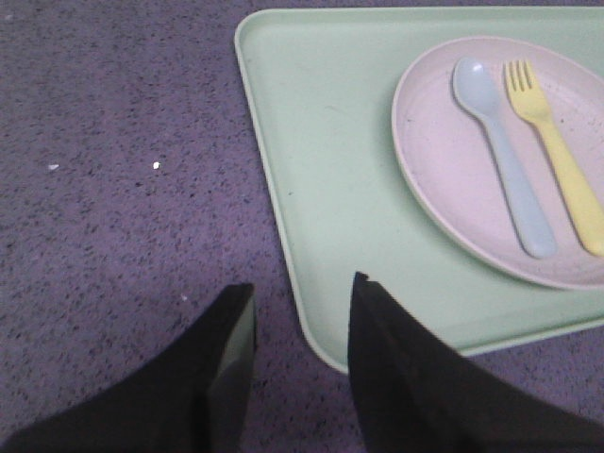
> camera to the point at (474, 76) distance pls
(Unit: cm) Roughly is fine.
about 34cm
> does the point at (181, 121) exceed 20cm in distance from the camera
yes
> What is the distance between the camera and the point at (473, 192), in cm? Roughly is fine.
about 31cm
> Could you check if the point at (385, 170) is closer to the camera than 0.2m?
no
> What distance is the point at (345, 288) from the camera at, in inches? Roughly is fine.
about 10in
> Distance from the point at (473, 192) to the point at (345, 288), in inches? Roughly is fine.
about 4in
